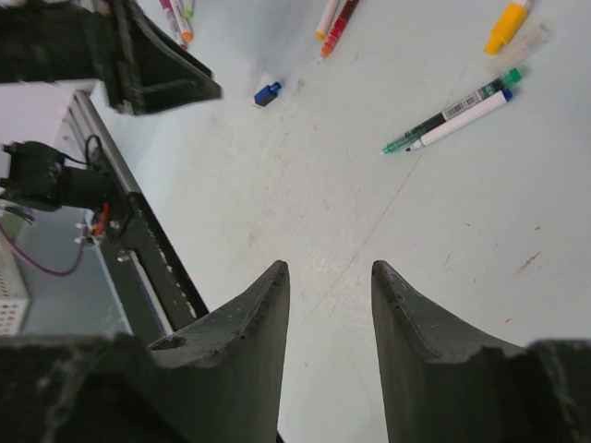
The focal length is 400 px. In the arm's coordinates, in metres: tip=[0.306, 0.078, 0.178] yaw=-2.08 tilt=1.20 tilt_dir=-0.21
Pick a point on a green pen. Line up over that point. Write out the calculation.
Green pen: at (511, 77)
Going straight down, the gripper lands at: (479, 286)
Offset right in the picture ≈ 0.040 m
Offset up in the picture ≈ 0.144 m
Picture right, in the arm's axes = (cos(yaw), sin(yaw)) = (cos(-2.08), sin(-2.08)) = (-0.487, -0.873)
Picture up, in the arm's axes = (-sin(yaw), cos(yaw)) = (0.873, -0.487)
Move = offset right × picture right + offset up × picture up = 0.040 × (-0.487, -0.873) + 0.144 × (0.873, -0.487) = (0.106, -0.105) m
Target = tip + move = (0.306, 0.078) + (0.106, -0.105) = (0.412, -0.027) m
Distance to move = √(0.106² + (-0.105)²) = 0.149 m
Lined up to begin with (within 0.02 m)? 0.149 ≥ 0.02, so no
